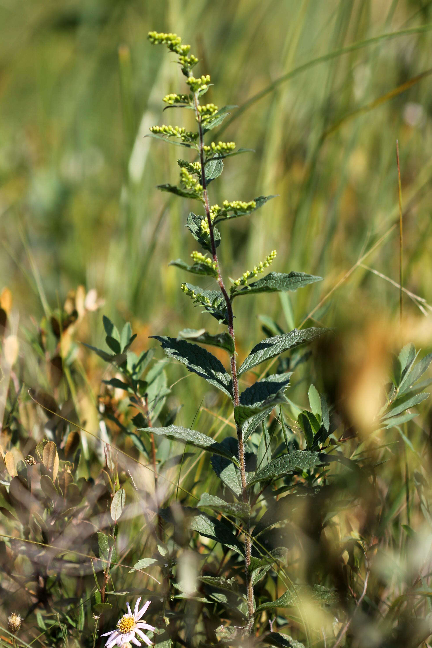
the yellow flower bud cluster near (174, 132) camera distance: 53.4 centimeters.
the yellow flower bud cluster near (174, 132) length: 3.1 centimeters.
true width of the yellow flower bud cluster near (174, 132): 0.7 centimeters.
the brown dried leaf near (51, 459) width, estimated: 1.2 centimeters.
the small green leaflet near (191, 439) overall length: 6.7 centimeters.
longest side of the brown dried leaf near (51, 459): 3.0 centimeters.
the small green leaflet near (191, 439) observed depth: 54.1 centimeters.
